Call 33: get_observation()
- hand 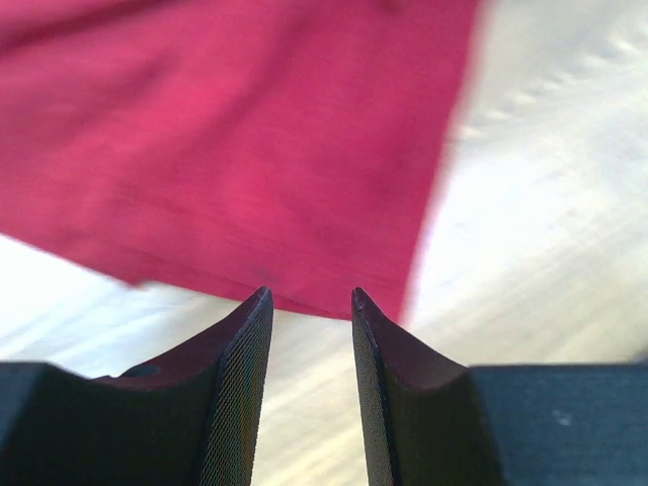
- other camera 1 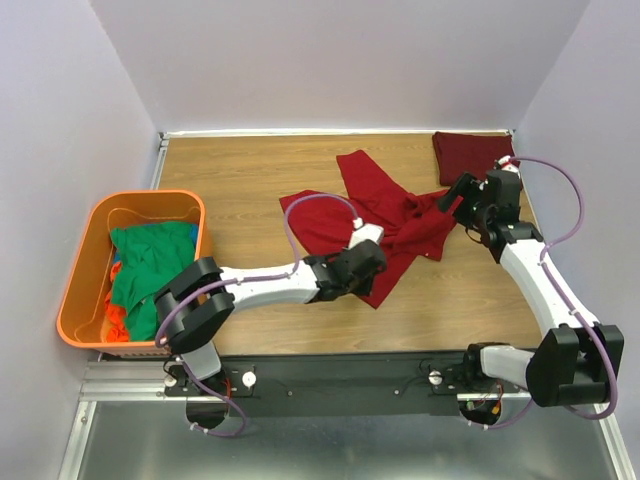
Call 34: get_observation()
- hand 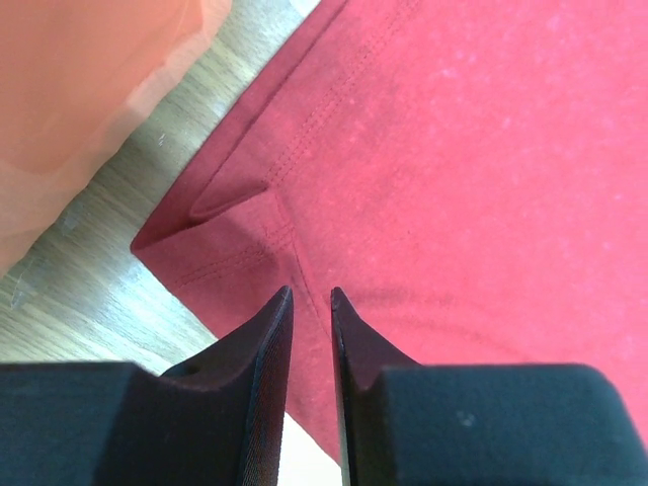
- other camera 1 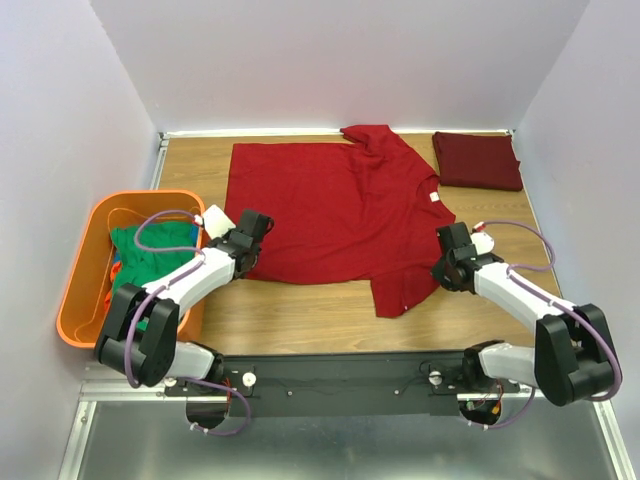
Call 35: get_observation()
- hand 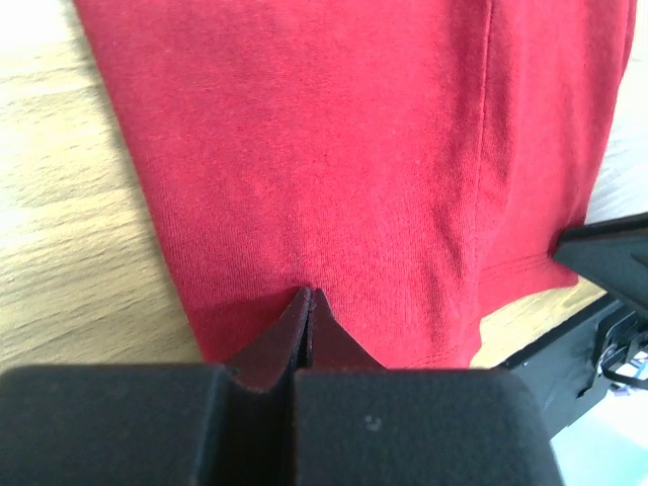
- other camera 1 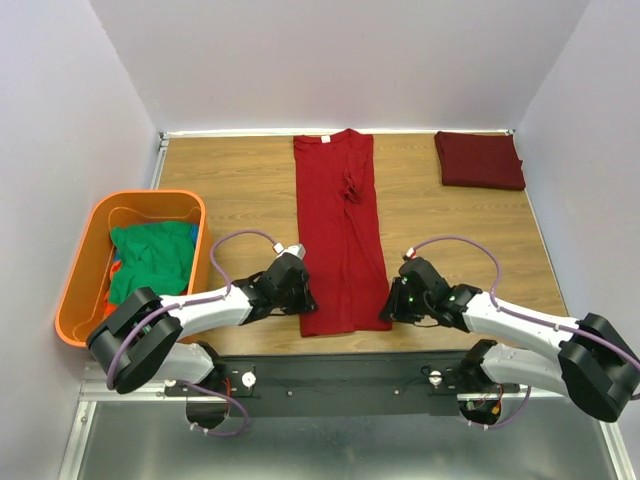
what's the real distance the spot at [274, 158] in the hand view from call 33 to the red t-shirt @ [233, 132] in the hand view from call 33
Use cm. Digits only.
2.2
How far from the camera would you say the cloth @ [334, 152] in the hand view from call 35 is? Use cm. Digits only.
13.7
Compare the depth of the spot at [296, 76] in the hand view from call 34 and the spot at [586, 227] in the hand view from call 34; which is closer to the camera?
spot at [296, 76] in the hand view from call 34
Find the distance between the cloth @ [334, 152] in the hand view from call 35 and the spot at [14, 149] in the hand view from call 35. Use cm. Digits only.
8.9
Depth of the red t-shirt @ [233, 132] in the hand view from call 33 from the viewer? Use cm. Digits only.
18.4
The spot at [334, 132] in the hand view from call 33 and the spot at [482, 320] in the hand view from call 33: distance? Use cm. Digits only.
13.5
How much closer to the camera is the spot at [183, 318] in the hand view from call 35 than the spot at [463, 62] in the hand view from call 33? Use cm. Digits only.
7.3
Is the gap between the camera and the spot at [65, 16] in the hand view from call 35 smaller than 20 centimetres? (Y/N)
Y.
